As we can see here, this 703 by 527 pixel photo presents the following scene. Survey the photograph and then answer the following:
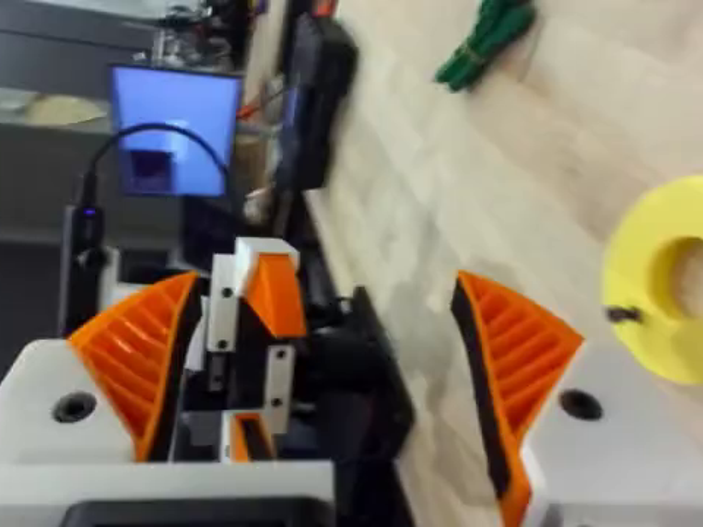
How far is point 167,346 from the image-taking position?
6.48 inches

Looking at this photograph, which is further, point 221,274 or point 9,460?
point 221,274

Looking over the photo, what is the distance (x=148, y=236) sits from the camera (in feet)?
12.744

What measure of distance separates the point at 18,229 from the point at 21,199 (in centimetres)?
23.8

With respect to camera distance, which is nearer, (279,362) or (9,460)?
(9,460)

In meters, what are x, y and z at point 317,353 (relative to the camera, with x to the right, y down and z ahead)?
(-0.035, 0.090, 0.539)

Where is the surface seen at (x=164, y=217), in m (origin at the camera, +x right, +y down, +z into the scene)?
(-1.357, -0.336, 3.799)

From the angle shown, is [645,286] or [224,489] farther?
[645,286]

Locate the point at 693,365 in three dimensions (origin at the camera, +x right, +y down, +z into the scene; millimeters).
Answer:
(144, 43, 239)

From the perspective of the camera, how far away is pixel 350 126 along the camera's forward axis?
0.752 metres

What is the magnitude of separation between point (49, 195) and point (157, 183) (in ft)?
7.191

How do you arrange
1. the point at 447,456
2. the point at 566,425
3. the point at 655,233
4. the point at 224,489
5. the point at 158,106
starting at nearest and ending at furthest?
the point at 224,489 → the point at 566,425 → the point at 655,233 → the point at 447,456 → the point at 158,106

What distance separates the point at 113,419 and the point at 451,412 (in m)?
0.359

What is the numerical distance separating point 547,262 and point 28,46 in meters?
4.903

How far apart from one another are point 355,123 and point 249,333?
1.377 feet

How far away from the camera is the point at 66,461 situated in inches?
4.77

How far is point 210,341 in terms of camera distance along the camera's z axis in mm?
389

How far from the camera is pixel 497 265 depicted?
40.3 cm

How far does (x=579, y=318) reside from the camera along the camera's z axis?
323 mm

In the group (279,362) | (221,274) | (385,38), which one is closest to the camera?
(221,274)

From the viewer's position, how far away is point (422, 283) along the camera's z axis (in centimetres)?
51.4

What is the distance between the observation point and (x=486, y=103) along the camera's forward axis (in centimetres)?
42.7

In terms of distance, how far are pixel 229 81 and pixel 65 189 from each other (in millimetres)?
2501
